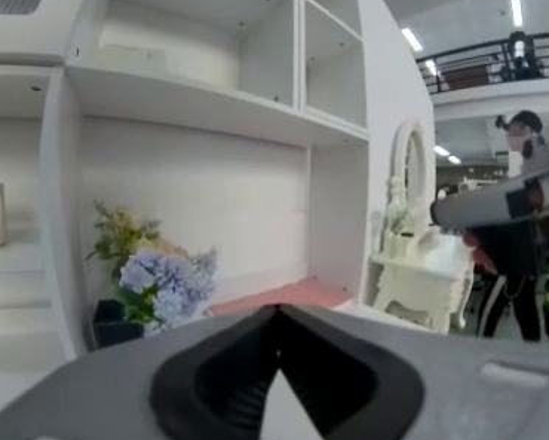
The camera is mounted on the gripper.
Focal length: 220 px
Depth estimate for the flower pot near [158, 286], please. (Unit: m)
0.312
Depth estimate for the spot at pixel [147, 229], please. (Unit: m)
0.511
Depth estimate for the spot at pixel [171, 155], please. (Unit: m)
0.534
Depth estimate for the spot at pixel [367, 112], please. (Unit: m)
0.614
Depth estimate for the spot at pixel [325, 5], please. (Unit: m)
0.639
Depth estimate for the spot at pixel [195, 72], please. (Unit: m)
0.520
